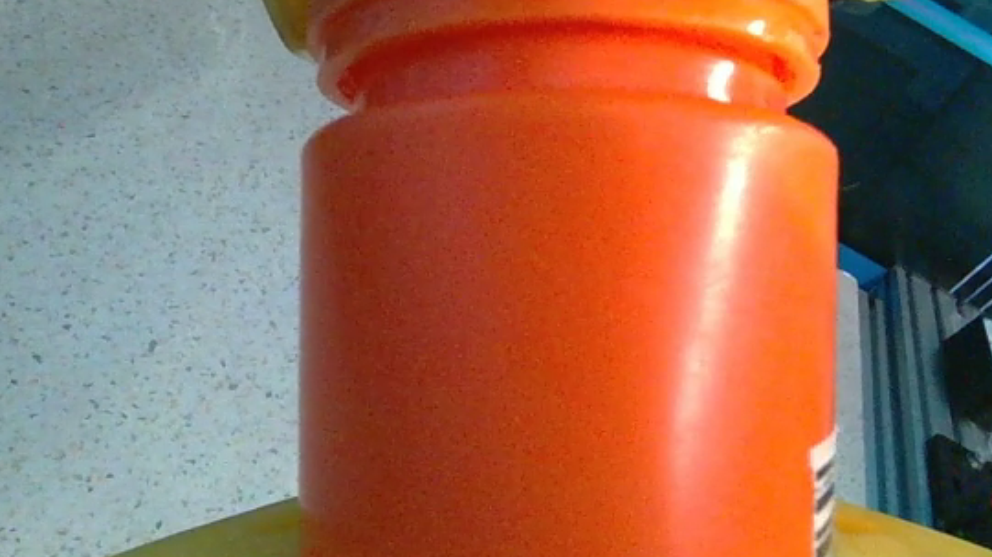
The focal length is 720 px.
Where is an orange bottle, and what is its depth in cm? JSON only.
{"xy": [551, 382], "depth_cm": 4.8}
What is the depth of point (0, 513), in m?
0.281
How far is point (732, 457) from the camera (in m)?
0.050
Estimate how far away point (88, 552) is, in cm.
28.4
